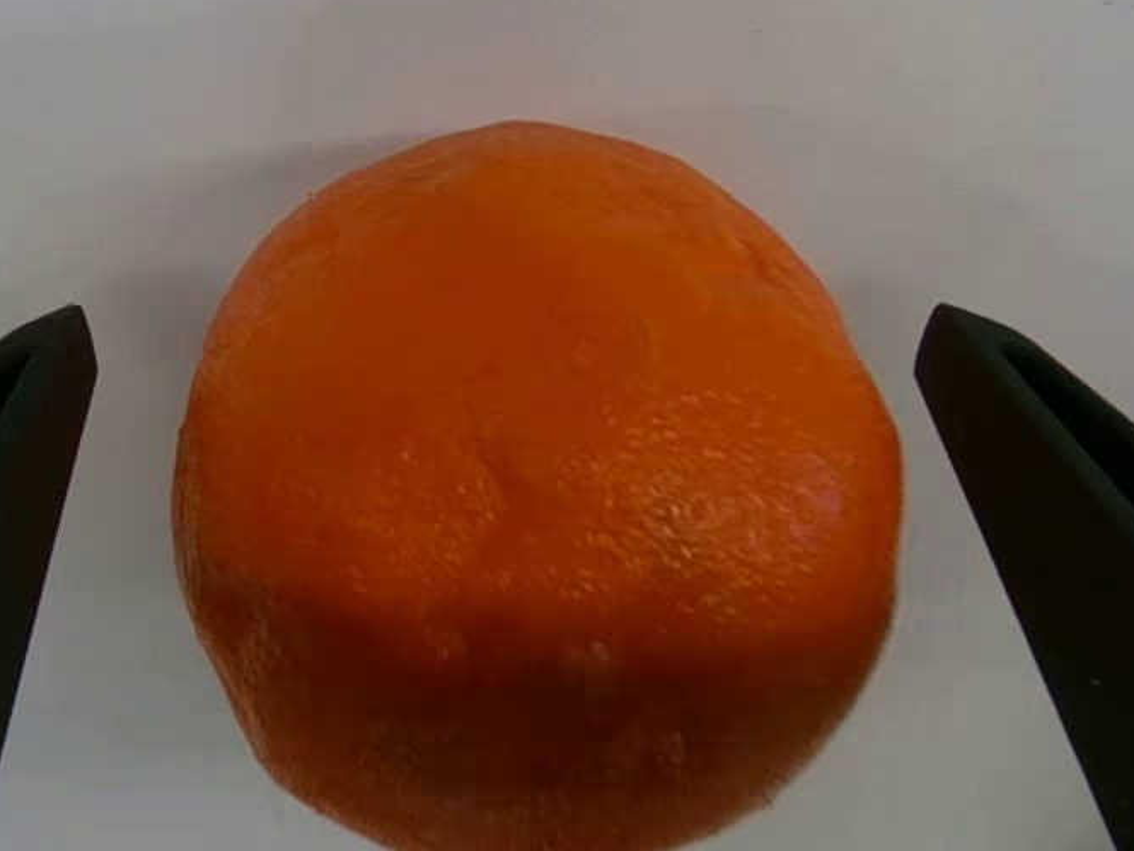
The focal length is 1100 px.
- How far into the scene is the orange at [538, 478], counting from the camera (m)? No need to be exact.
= 0.08
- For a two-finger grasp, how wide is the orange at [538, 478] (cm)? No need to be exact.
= 6
